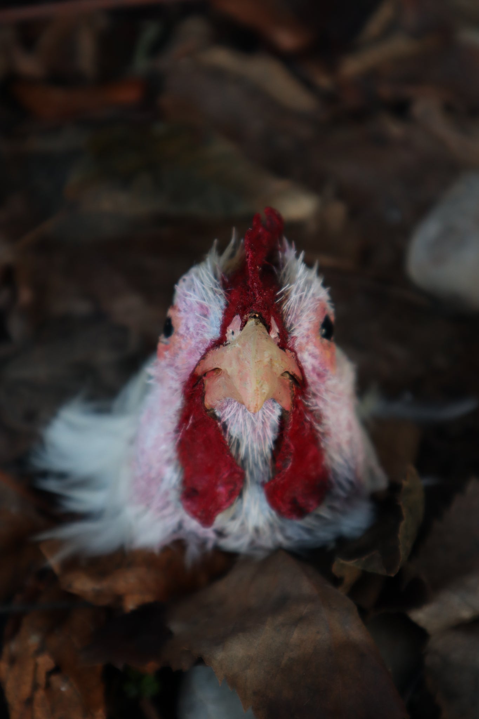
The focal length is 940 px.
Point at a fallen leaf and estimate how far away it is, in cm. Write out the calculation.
Location: (179, 178)
Opposite edges: (73, 167), (319, 198)
Apparent span = sqrt((319 - 73)**2 + (198 - 167)**2) = 248 px
Actual span ~ 8.0 cm
Distance from the camera = focal length * actual span / apparent span = 940 * 8.0 / 248 = 30.3 cm
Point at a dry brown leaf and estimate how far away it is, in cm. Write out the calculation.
Location: (135, 575)
Opposite edges: (59, 576), (229, 566)
Apparent span = sqrt((229 - 59)**2 + (576 - 566)**2) = 170 px
Actual span ~ 4.1 cm
Distance from the camera = focal length * actual span / apparent span = 940 * 4.1 / 170 = 22.7 cm
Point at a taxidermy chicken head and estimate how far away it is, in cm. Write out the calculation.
Location: (225, 421)
Opposite edges: (98, 551), (331, 306)
Apparent span = sqrt((331 - 98)**2 + (551 - 306)**2) = 338 px
Actual span ~ 7.8 cm
Distance from the camera = focal length * actual span / apparent span = 940 * 7.8 / 338 = 21.7 cm
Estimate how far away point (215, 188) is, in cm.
30.1
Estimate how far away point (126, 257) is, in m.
0.302
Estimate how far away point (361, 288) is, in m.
0.302
